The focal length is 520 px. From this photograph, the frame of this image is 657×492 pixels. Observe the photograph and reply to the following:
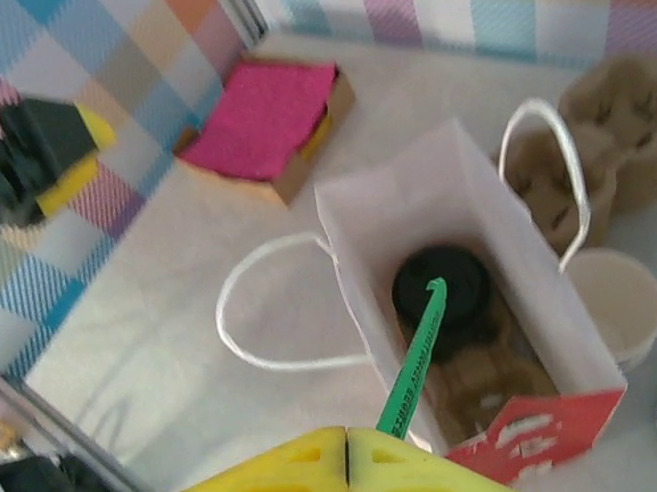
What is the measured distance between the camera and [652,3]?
0.57 meters

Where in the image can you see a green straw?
(410, 361)

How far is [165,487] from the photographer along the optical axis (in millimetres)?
600

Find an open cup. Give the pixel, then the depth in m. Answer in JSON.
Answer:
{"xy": [616, 301], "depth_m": 0.406}

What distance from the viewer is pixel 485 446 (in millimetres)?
308

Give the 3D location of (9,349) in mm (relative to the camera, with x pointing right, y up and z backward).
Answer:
(-485, -158, -793)

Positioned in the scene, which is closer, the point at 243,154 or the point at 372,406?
the point at 372,406

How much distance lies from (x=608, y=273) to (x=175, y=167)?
2.209 feet

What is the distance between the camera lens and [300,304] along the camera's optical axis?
652 mm

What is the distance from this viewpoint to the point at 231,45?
3.189ft

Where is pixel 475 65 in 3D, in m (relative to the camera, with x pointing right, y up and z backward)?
(0.208, 0.255, -0.736)

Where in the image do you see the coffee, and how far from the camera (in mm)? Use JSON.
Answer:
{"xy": [461, 276], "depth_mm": 447}

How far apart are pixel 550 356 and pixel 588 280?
7.0 cm

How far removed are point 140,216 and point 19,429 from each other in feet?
1.14

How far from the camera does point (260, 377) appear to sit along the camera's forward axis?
62.4cm

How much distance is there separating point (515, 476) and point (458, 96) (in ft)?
1.63

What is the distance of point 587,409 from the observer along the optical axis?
291 millimetres

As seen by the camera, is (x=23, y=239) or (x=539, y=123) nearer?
(x=539, y=123)

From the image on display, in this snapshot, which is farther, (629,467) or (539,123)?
(539,123)

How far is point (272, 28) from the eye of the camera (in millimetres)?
966
